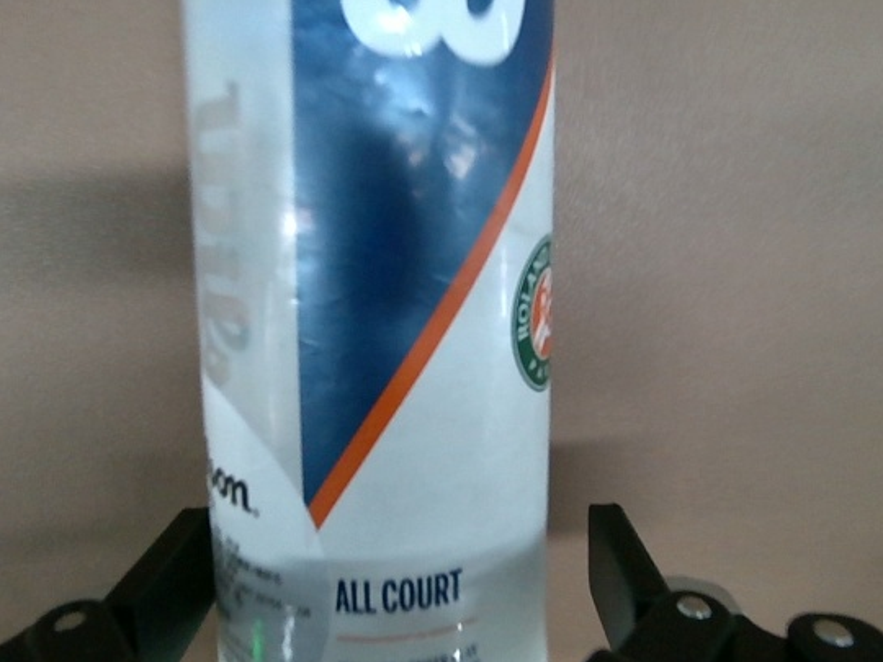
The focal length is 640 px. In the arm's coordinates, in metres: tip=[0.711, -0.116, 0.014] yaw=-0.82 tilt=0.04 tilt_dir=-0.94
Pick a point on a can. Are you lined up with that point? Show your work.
Can: pixel (370, 30)
Going straight down, the gripper lands at: (403, 517)
Gap right in the picture ≈ -0.002 m
Gap up in the picture ≈ 0.106 m
Picture right, in the arm's axes = (cos(yaw), sin(yaw)) = (cos(-0.82), sin(-0.82)) = (0.682, -0.731)
Picture up, in the arm's axes = (-sin(yaw), cos(yaw)) = (0.731, 0.682)
Move = gap right × picture right + gap up × picture up = -0.002 × (0.682, -0.731) + 0.106 × (0.731, 0.682) = (0.076, 0.074) m
Target = tip + move = (0.711, -0.116) + (0.076, 0.074) = (0.787, -0.042) m
Length of the move = √(0.076² + 0.074²) = 0.106 m
Lined up (within 0.02 m)? 0.106 ≥ 0.02, so no
